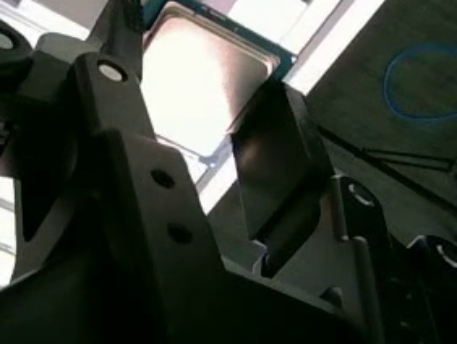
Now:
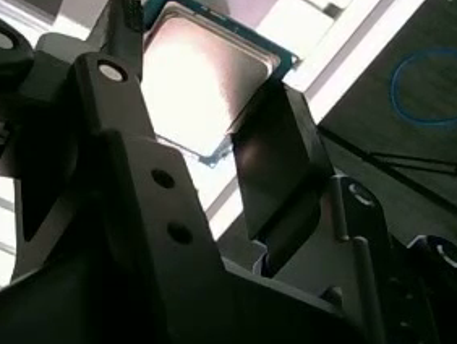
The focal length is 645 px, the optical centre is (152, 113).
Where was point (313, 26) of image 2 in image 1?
[286, 10]
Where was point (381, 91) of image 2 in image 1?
[374, 87]
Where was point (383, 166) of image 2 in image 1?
[375, 162]
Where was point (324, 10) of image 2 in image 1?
out of view
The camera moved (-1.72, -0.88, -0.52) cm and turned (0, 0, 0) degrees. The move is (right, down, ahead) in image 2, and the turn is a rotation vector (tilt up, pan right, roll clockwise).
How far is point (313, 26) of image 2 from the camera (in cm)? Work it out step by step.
Match in image 1: (286, 10)
Lens distortion: small
Corrected for the turn = (286, 10) rotated by (0, 0, 0) degrees = (286, 10)
Disparity in x = 286 - 313 = -27 px
Pixels from centre = 286 - 152 = 134 px
Depth = (focal length · move right - pixels from centre · move ahead) / disparity = (645 · (-1.72) - 134 · (-0.52)) / (-27) = (-1109.4 - (-69.68)) / (-27) = -1039.72 / (-27) = 38.5 cm
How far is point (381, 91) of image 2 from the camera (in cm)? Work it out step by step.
Match in image 1: (374, 87)
Lens distortion: small
Corrected for the turn = (374, 87) rotated by (0, 0, 0) degrees = (374, 87)
Disparity in x = 374 - 381 = -7 px, too small to triangulate
Depth by eye ≈ 138.3 cm
